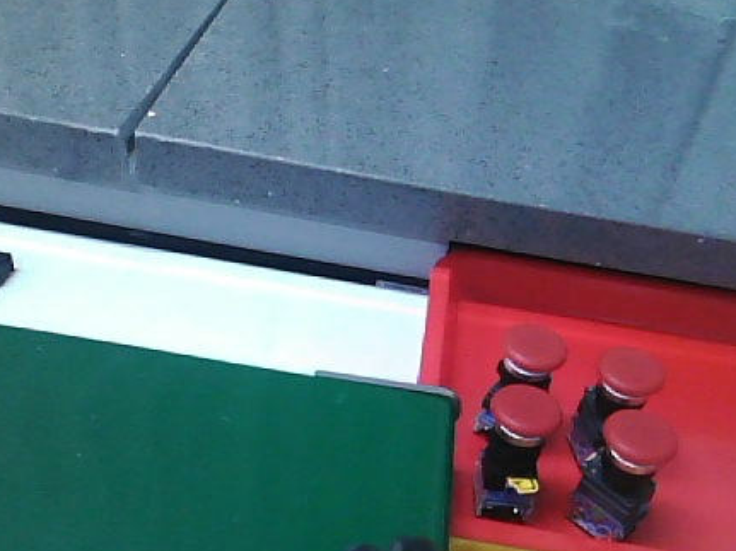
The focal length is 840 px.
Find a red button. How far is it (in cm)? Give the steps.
Position in the image: (523, 408)
Opposite edges: (491, 402), (560, 420)
Size in the image = √((560 - 491)² + (420 - 402)²) = 71 px
Real size ≈ 3.7 cm
Depth = focal length · real size / size in the image = 840 · 3.7 / 71 = 43.8 cm
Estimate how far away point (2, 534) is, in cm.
35.8
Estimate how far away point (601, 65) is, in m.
0.735
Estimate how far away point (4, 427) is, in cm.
39.9
